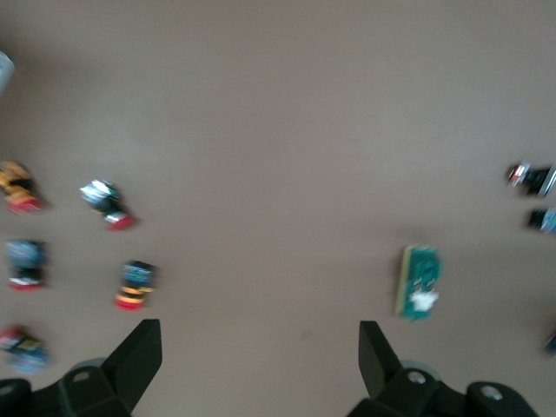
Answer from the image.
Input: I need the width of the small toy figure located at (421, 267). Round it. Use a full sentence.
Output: From the image, the width of the small toy figure located at (421, 267) is estimated at 2 in.
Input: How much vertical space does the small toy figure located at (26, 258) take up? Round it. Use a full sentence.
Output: As it sits, the small toy figure located at (26, 258) is 1 in tall.
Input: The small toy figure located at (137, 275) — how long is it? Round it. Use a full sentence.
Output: At its longest, the small toy figure located at (137, 275) measures roughly 3 in.
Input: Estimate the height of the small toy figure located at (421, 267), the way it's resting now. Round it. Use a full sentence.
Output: As it sits, the small toy figure located at (421, 267) is 2 in tall.
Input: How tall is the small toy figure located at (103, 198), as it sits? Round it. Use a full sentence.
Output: The small toy figure located at (103, 198) stands 1 in high.
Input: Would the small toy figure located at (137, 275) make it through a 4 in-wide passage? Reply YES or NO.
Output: YES
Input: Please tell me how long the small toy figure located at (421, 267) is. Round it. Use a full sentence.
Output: From one end to the other, the small toy figure located at (421, 267) is roughly 5 in.
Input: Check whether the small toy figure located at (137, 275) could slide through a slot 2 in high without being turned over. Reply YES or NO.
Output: YES
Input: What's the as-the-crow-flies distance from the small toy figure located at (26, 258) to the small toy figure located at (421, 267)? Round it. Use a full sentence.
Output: The straight-line distance between the small toy figure located at (26, 258) and the small toy figure located at (421, 267) is 25 in.
